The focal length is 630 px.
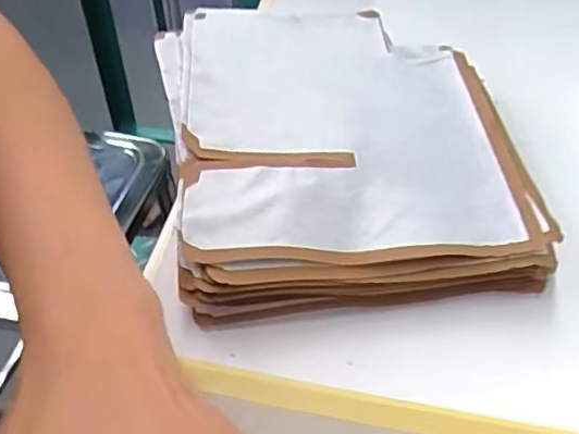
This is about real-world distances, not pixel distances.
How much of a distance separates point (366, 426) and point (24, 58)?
0.249 meters

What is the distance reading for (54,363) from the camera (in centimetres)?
21.2

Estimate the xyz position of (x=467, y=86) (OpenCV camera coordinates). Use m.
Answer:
(0.122, -0.090, 0.430)

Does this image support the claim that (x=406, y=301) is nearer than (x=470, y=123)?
Yes

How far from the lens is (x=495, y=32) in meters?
0.685

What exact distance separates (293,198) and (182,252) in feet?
0.218

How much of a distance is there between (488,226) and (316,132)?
0.115 metres

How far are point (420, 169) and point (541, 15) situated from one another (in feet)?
1.292

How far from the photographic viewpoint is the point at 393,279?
0.325 metres

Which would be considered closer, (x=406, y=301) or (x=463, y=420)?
(x=463, y=420)

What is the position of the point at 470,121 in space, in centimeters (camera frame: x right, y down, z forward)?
(11.4, -6.0, 39.2)

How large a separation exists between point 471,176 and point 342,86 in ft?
0.358

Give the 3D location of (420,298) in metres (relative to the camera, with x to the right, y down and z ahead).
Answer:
(0.070, 0.044, 0.336)

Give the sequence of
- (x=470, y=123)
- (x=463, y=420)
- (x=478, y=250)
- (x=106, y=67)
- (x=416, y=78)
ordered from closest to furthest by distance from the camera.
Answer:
(x=463, y=420)
(x=478, y=250)
(x=470, y=123)
(x=416, y=78)
(x=106, y=67)

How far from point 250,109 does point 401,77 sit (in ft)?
0.374

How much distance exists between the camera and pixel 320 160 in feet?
1.206

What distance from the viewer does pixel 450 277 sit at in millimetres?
327

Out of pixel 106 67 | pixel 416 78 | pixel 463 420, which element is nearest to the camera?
pixel 463 420

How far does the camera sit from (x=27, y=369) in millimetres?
211

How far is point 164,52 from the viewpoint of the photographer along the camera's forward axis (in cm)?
44.6

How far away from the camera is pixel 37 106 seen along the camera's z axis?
307 millimetres

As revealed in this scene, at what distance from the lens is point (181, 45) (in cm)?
45.5

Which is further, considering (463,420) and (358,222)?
(358,222)
